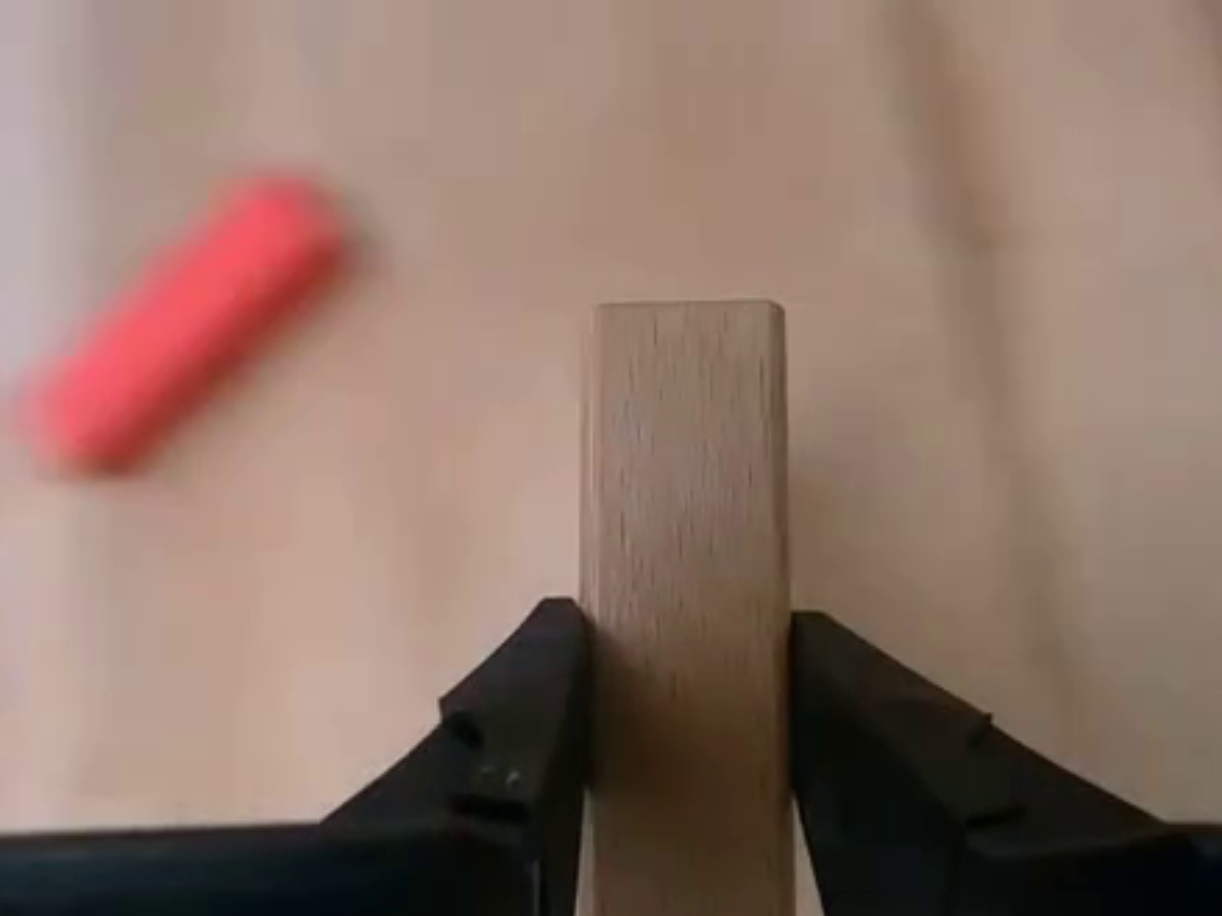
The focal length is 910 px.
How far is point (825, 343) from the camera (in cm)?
16.1
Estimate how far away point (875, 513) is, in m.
0.154
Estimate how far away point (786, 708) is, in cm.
9.4
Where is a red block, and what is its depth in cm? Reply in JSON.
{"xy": [193, 321], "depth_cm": 18.3}
